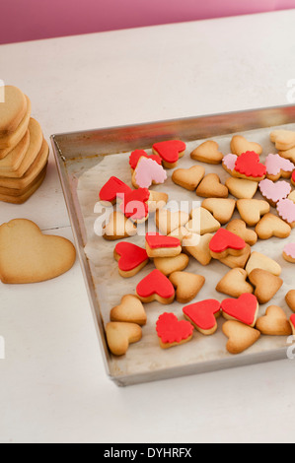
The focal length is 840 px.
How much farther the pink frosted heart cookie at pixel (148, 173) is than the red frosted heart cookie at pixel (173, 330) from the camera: 6.2 inches.
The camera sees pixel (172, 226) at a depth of 39.0 inches.
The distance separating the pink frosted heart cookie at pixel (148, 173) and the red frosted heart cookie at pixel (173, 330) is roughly 9.3 inches.
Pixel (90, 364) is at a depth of 35.2 inches.
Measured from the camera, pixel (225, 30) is 51.7 inches away.
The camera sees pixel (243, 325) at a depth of 35.1 inches.
